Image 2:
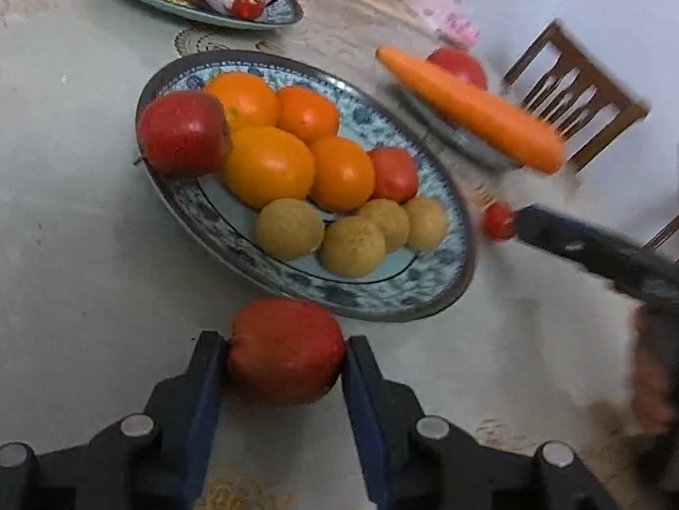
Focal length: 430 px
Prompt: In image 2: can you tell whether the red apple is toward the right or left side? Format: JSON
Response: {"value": "right"}

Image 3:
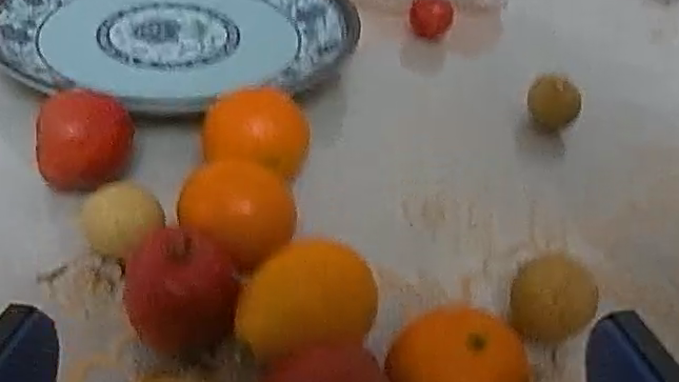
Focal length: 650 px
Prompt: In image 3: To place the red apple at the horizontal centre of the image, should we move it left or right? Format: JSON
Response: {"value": "right"}

